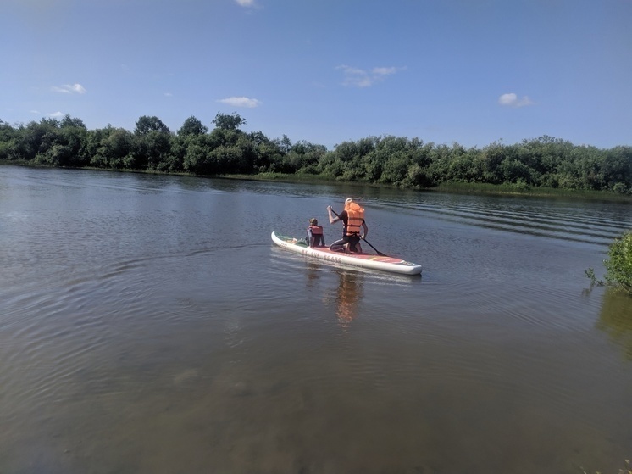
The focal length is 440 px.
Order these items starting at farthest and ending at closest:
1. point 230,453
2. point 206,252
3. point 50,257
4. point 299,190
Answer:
point 299,190, point 206,252, point 50,257, point 230,453

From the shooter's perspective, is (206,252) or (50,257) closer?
(50,257)

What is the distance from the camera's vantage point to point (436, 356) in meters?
7.17

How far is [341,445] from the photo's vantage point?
16.0 ft

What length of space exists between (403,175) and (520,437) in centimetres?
6442

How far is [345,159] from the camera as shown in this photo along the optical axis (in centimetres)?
7744

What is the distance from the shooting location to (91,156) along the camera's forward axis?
254 ft

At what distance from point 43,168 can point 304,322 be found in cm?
7204

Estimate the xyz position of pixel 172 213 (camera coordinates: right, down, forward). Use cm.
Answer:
(-784, -130, 2405)

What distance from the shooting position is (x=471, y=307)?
998 centimetres

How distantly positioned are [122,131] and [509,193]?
6450cm

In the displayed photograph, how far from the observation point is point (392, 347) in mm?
7469

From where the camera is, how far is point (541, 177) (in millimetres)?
65625

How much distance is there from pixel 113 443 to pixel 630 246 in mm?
11772

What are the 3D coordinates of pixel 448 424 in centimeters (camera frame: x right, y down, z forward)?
(161, 227, 535)

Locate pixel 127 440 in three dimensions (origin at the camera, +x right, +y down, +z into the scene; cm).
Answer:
(-204, 220, 476)

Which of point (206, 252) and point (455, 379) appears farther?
point (206, 252)

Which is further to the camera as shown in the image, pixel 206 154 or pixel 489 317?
pixel 206 154

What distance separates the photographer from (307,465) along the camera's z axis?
179 inches

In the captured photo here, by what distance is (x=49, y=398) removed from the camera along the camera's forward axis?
17.9 ft

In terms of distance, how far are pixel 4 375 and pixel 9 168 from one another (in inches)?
2615

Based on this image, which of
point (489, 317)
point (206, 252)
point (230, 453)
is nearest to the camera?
point (230, 453)

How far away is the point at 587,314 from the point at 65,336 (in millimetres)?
10491
